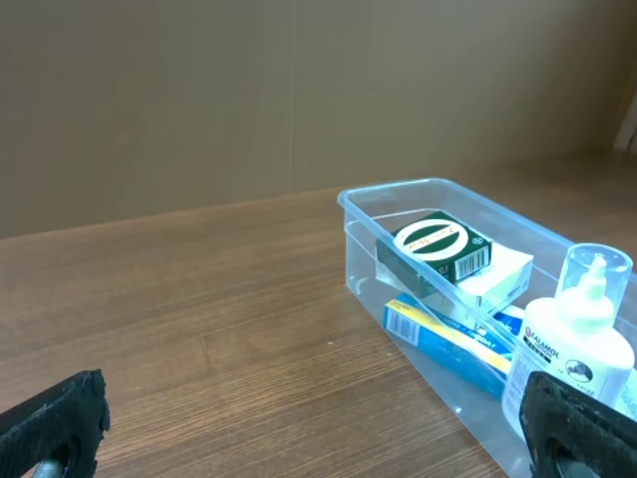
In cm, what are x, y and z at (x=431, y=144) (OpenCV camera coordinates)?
(19.3, -16.1, 73.4)

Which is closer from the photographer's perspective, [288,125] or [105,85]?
[105,85]

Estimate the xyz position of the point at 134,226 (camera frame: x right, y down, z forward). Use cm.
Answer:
(-24.3, -1.7, 56.7)

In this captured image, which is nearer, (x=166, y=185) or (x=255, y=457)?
(x=255, y=457)

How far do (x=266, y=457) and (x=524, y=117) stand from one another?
2.478 ft

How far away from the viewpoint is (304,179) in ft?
2.183

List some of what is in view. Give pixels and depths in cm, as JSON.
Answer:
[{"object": "bottle", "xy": [577, 344], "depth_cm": 23.0}, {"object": "green box", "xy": [447, 248], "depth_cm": 32.4}]

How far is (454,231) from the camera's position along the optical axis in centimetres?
33.8

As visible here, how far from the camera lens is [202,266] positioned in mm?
482

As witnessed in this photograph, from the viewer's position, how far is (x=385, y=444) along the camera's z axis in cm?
28.5

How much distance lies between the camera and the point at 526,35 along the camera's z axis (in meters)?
0.706

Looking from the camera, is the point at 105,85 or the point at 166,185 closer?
the point at 105,85

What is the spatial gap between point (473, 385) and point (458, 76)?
53.1 cm

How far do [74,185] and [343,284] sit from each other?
361mm

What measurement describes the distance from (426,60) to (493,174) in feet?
0.767

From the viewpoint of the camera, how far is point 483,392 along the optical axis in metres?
0.322

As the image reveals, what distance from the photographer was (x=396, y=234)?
13.91 inches

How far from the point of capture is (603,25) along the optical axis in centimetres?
76.2
